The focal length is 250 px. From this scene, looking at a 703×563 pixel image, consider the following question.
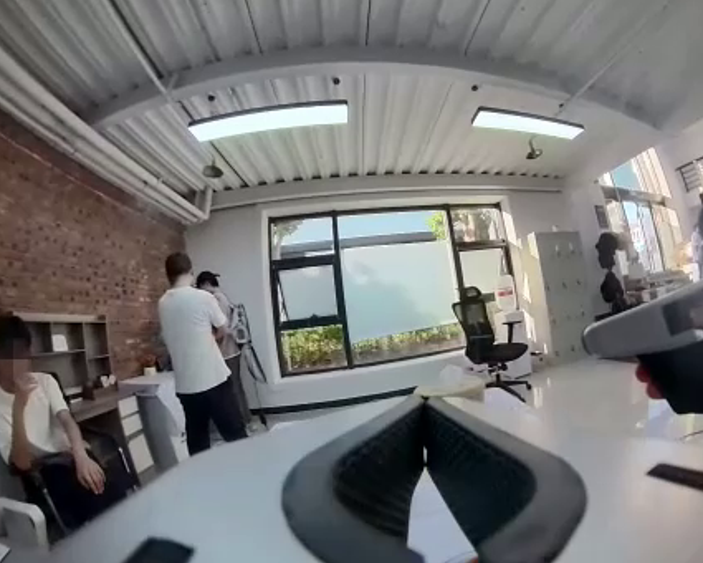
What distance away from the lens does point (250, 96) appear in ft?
5.783

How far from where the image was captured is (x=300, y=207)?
10.991 feet

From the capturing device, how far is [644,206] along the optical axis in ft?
8.839

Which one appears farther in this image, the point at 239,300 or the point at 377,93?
the point at 239,300

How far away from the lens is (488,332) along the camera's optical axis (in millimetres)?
2462

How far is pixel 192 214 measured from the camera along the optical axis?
9.556ft

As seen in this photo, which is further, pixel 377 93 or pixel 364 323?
pixel 364 323

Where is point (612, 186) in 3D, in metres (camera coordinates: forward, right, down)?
(2.994, 4.867, -1.893)

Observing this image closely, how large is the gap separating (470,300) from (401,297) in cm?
99.5

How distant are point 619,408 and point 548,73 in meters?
2.873

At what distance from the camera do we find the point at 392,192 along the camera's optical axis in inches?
127.63

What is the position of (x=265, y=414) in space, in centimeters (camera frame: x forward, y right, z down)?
(296.2, -111.3, 161.9)

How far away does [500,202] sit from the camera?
3344 millimetres

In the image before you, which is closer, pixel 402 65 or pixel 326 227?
pixel 402 65

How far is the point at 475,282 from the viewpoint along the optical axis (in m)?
3.329

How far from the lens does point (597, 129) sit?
1.764 m

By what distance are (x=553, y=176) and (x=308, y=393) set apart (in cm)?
488.7

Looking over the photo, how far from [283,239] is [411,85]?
2508 mm

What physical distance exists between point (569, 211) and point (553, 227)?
56.9cm

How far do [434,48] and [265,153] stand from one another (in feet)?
6.333

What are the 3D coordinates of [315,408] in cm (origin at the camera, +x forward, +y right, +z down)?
(297.6, -49.1, 153.9)
